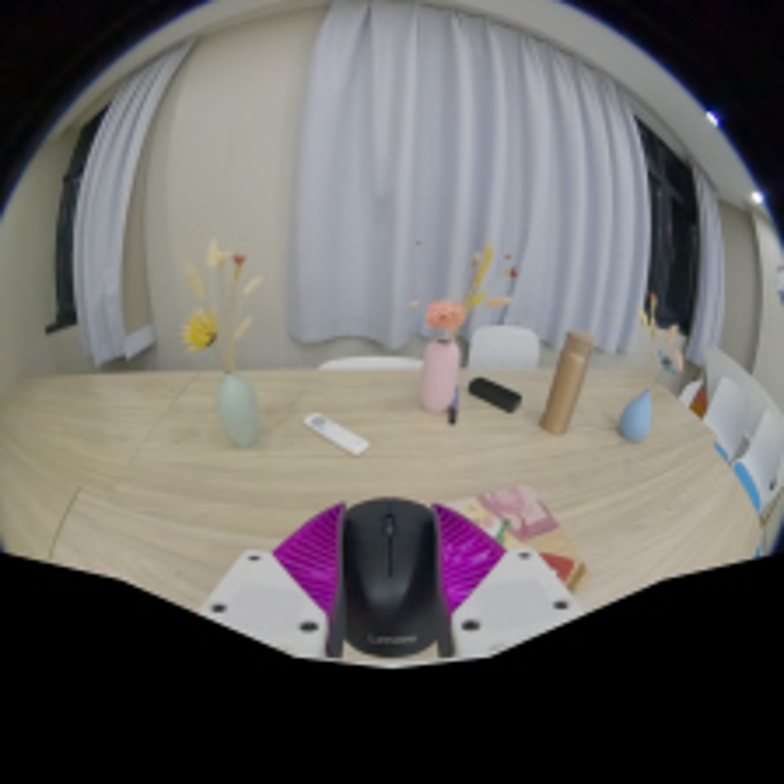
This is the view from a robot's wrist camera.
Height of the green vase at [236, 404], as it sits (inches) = 5.2
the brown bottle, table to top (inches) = 8.0
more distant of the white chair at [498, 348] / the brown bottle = white chair
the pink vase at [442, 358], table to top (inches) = 5.7
